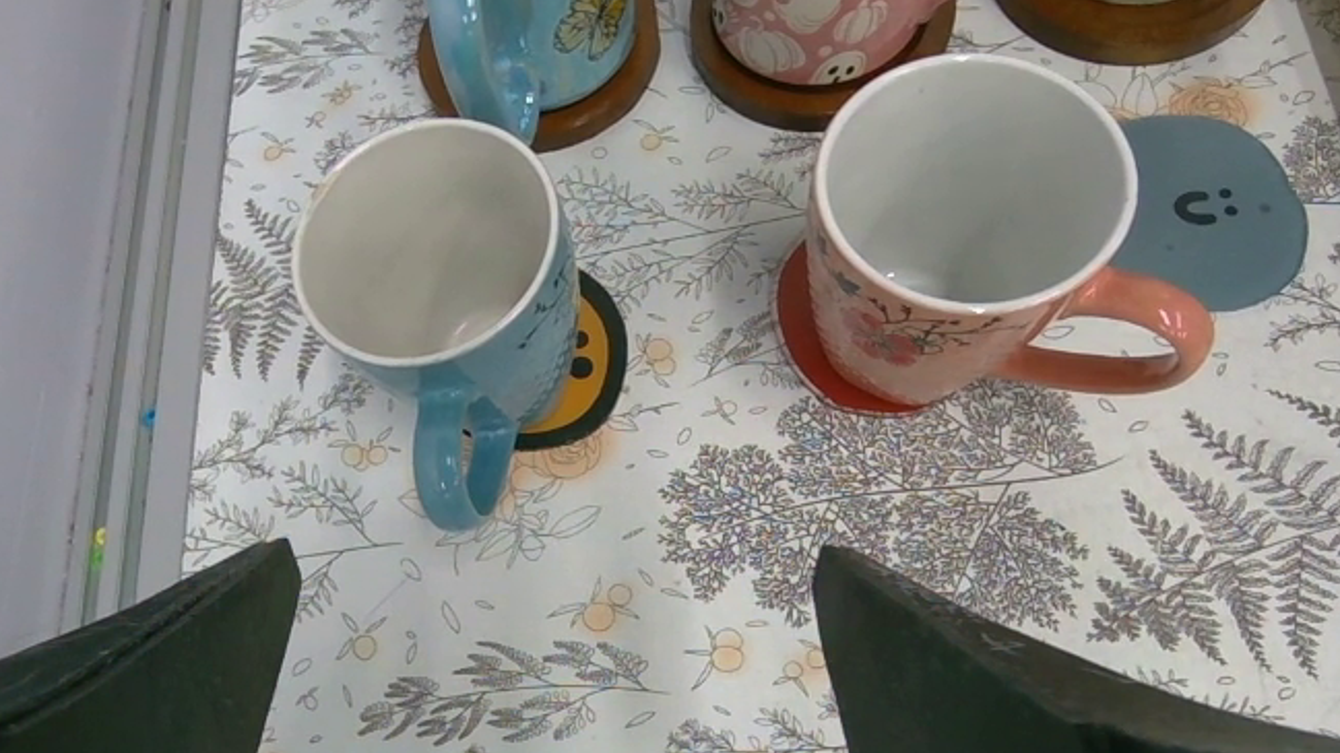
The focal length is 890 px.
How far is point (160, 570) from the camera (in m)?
0.37
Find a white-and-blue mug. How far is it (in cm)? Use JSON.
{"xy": [434, 269], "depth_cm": 33.1}
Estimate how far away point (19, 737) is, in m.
0.07
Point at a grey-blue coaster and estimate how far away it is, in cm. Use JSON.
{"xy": [1219, 230], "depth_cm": 32.5}
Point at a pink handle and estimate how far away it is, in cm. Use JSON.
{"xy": [1134, 300], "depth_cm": 23.9}
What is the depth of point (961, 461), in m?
0.32
